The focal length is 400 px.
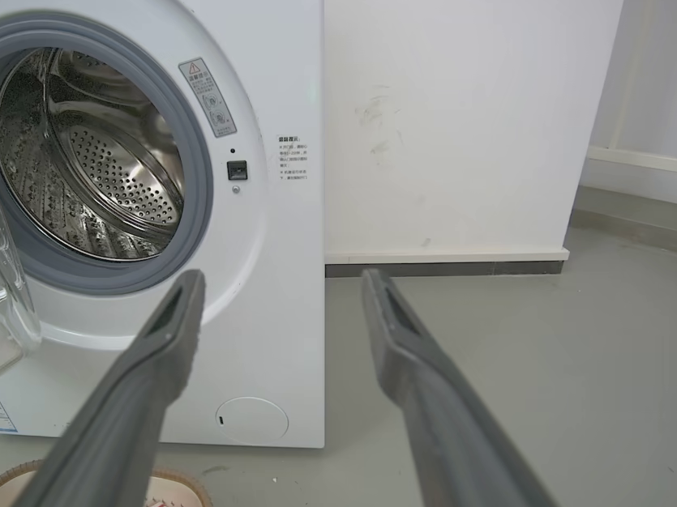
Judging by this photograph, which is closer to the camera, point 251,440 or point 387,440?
point 251,440

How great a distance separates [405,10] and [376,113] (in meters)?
0.221

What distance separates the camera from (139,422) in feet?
0.222

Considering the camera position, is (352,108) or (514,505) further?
(352,108)

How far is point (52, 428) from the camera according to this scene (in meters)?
0.604

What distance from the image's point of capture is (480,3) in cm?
91.6

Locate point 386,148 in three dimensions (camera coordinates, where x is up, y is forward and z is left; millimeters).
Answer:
(263, 1038, -114)

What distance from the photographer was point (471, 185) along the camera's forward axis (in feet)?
3.602

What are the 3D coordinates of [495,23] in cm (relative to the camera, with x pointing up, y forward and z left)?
(50.7, 93.7, -34.1)

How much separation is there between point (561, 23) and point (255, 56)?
2.834 feet

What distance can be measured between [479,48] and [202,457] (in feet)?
3.356

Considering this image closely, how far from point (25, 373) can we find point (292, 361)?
16.47 inches

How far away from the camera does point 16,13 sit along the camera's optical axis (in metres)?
0.355

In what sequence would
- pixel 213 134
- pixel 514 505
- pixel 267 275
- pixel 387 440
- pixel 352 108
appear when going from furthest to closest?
1. pixel 352 108
2. pixel 387 440
3. pixel 267 275
4. pixel 213 134
5. pixel 514 505

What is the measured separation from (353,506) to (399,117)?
82.6 cm

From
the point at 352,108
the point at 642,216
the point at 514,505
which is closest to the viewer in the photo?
the point at 514,505

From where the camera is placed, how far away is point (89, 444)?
5.9cm

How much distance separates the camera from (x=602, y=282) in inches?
47.24

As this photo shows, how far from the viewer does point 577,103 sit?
3.395ft

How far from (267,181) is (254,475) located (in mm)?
484

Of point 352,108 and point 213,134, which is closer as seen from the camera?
point 213,134

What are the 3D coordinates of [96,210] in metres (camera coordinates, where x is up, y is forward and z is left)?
(0.093, 0.792, 0.518)

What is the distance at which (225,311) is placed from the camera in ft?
1.669
